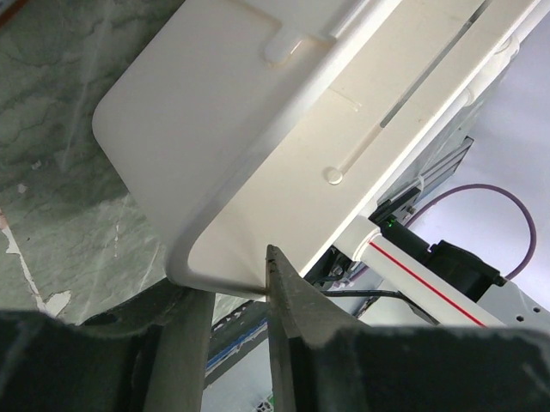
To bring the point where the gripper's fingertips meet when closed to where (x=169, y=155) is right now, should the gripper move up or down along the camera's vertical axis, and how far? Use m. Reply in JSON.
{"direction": "up", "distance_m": 0.032}

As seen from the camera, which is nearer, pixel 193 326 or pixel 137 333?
pixel 137 333

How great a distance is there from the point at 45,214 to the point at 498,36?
0.20 meters

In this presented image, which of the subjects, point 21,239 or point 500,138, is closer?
point 21,239

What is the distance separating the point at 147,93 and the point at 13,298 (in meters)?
0.10

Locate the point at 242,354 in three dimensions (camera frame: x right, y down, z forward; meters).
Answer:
(-0.035, 0.162, 0.400)

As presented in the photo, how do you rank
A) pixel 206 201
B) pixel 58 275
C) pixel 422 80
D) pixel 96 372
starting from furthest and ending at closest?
1. pixel 422 80
2. pixel 58 275
3. pixel 206 201
4. pixel 96 372

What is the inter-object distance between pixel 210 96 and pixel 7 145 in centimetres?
6.1

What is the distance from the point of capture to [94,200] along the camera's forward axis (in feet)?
0.45

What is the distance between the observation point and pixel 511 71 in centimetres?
58.5

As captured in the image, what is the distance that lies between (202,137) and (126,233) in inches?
3.39

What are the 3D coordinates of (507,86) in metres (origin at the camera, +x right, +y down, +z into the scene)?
(0.365, -0.188, 0.598)

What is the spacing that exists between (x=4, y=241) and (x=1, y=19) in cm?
7.1

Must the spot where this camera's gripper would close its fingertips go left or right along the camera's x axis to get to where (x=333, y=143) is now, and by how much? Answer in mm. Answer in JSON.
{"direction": "right", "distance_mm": 42}

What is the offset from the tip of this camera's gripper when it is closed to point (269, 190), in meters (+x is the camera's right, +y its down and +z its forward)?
(0.011, -0.026, 0.035)

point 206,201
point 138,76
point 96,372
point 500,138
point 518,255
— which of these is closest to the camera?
point 96,372

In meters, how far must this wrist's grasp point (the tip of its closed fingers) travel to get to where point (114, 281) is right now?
0.07

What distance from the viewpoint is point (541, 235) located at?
64.3 centimetres

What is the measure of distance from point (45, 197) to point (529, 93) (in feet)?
2.21

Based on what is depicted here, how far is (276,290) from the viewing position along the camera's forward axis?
0.10m

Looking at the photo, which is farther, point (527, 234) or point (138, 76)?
point (527, 234)

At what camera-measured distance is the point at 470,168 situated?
690 mm

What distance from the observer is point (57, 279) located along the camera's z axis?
5.79 inches

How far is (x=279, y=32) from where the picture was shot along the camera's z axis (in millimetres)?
93

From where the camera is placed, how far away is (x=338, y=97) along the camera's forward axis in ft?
0.61

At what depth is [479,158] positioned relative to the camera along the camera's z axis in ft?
2.20

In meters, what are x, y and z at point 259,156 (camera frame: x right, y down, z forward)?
(-0.004, -0.012, 0.089)
